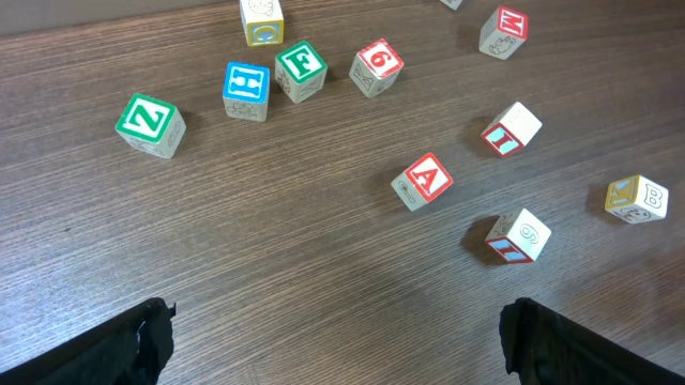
- Should the end effector go left or right so it's aligned with the red-faced cube at 377,64?
- Right.
- Should the end effector go left or right so it's aligned with the yellow-faced cube at 268,33?
- Left.
- the depth at the yellow-faced cube at 268,33, in inches? No need to be exact.
- ~11 in.
- How far is the red-faced cube at 377,64 from where the picture was taken, in inches? No need to be exact.
- ~11 in.
- On the wrist camera, does the arm need to shift up or down to be pointed dead at the red-faced cube at 377,64?
- Up.
